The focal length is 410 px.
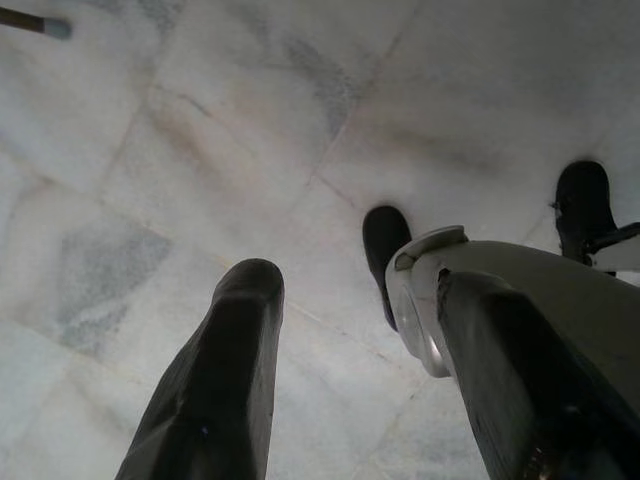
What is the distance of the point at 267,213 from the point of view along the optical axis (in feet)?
2.091

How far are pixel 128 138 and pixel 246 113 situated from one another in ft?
0.632

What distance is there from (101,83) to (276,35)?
11.13 inches

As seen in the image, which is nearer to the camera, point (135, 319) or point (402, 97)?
point (402, 97)

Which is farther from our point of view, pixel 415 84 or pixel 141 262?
pixel 141 262

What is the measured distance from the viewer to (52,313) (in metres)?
0.694

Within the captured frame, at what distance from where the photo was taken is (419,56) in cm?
59.1

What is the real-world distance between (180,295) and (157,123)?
27.6 centimetres

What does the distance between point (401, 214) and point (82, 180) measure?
1.672 ft

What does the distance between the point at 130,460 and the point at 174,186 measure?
24.87 inches

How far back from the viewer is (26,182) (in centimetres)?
66.0

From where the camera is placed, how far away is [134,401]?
710mm

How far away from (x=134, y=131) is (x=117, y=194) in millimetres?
104

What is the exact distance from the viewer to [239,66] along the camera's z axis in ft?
2.002

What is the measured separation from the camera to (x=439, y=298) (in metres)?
0.106

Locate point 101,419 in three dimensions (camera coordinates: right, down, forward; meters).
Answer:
(-0.393, 0.321, 0.720)

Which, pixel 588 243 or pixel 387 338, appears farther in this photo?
pixel 387 338

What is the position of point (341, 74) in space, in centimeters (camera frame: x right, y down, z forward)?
(2.7, -24.3, 60.1)

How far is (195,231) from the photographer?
2.135 feet

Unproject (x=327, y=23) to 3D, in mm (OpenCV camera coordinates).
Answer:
(7, -315, 595)

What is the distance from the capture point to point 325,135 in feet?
2.014
